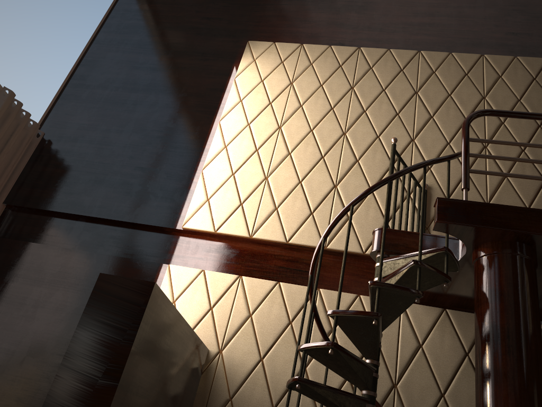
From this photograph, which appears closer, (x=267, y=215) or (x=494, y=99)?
(x=267, y=215)

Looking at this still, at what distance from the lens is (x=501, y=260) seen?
8.18ft

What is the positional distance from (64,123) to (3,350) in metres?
2.28

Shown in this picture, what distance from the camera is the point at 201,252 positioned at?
3.88m

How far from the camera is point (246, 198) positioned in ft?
13.2

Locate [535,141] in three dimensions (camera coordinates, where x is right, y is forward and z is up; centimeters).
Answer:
(226, 401, 53)

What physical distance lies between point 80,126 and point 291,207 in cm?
237

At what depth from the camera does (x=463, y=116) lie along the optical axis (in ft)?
13.9

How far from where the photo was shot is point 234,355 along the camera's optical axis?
10.8 feet

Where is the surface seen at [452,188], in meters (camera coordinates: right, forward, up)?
(1.49, 3.85, 0.12)

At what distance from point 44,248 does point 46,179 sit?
0.75 metres

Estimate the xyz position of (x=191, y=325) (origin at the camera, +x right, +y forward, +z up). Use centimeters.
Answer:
(-58, 345, -90)

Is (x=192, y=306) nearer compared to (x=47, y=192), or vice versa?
(x=192, y=306)

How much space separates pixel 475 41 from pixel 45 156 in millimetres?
4442

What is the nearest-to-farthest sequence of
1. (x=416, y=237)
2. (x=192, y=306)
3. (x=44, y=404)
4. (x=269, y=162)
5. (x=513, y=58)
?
1. (x=44, y=404)
2. (x=416, y=237)
3. (x=192, y=306)
4. (x=269, y=162)
5. (x=513, y=58)

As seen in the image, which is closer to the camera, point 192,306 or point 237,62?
point 192,306

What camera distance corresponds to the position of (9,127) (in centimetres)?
431

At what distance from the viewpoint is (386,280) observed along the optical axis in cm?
275

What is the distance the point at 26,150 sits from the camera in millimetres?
4542

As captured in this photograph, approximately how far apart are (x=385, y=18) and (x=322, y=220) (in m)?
2.65

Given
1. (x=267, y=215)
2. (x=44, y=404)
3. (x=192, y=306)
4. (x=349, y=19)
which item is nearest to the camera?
(x=44, y=404)

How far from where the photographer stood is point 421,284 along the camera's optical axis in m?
2.64

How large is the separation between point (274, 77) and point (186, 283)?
232 centimetres
